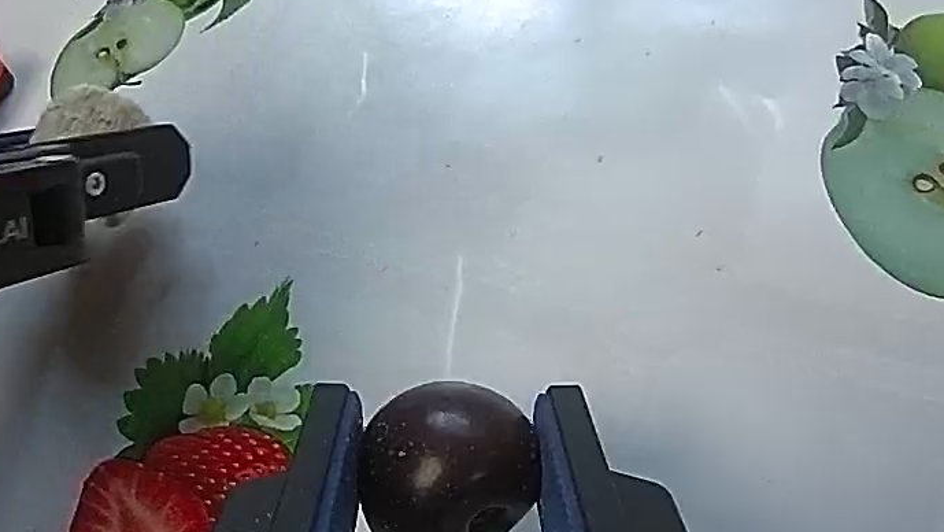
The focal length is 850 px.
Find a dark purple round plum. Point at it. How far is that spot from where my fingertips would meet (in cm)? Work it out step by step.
Where the fingertips would meet: pixel (448, 426), depth ~ 12.9 cm
Dark purple round plum: pixel (445, 458), depth ~ 11.2 cm
Forward = object depth - fingertip depth = 11.2 - 12.9 = -1.7 cm
Right of the fingertips ~ -0.1 cm
Down from the fingertips ~ 0.0 cm
Total distance = sqrt(forward**2 + right**2 + down**2) = sqrt((-1.7)**2 + (-0.1)**2 + 0.0**2) = 1.7 cm
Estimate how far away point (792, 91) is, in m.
0.191
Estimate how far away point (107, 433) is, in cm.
18.4
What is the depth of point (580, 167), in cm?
19.5
